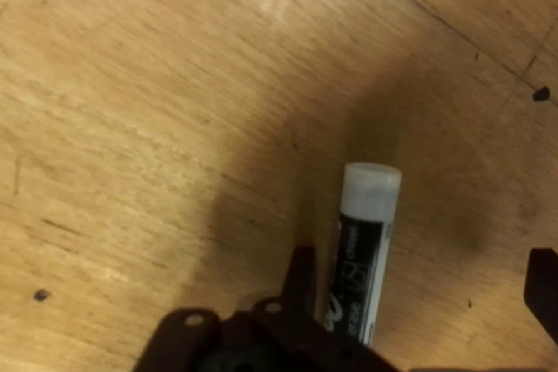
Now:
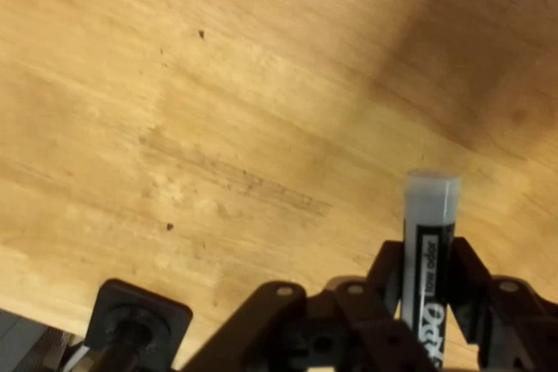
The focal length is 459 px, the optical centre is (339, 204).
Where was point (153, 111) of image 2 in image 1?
out of view
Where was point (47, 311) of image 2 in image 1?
out of view
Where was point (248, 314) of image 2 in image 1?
on the gripper
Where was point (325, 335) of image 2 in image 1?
on the gripper
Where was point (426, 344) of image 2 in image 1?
on the gripper
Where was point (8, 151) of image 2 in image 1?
out of view
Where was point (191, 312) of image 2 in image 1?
out of view
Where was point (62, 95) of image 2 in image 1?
out of view
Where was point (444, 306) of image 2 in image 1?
on the gripper
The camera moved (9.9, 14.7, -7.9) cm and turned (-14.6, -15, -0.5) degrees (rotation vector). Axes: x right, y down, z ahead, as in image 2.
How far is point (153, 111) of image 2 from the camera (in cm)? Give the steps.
Same point in image 1: out of view, so can't triangulate
Depth by eye ≈ 30.3 cm
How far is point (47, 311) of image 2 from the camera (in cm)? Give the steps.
Same point in image 1: out of view, so can't triangulate
Depth by eye ≈ 39.8 cm
